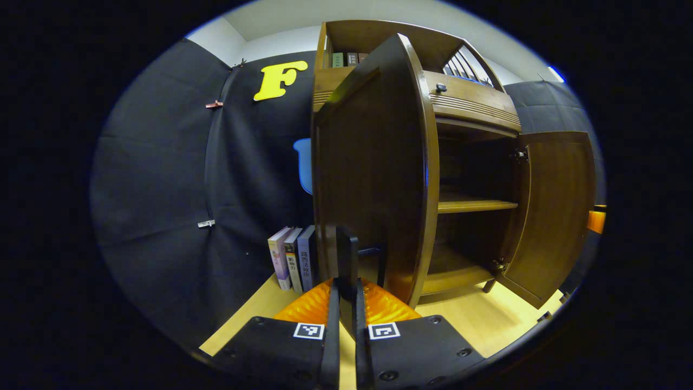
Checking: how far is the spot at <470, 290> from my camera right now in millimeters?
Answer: 427
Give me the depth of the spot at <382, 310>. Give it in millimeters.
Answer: 78
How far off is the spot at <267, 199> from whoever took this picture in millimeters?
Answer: 804
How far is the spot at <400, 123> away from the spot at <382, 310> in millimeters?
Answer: 139
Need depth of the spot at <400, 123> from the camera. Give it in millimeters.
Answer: 111
